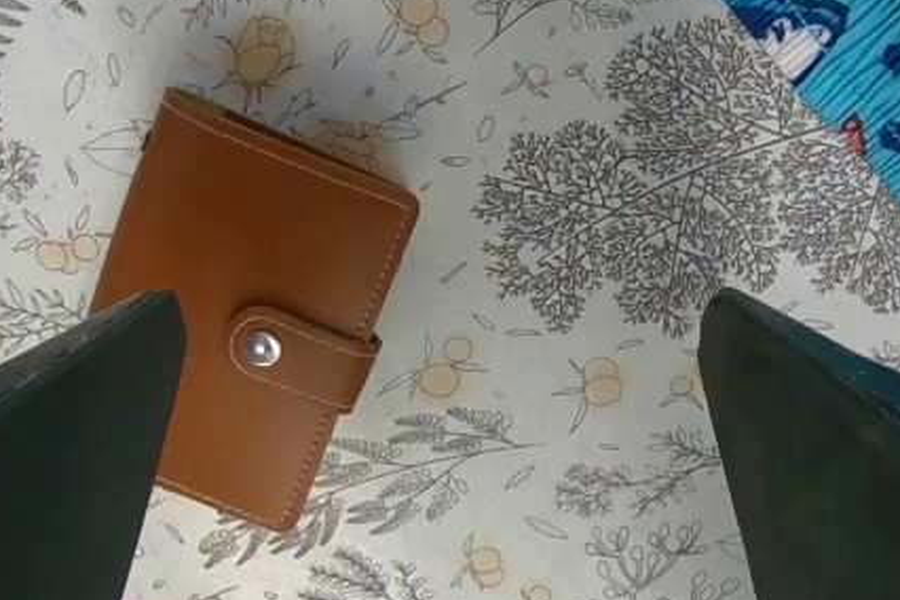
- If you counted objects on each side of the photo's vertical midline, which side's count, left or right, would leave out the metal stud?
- Right.
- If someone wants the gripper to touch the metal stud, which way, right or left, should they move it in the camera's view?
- Left.
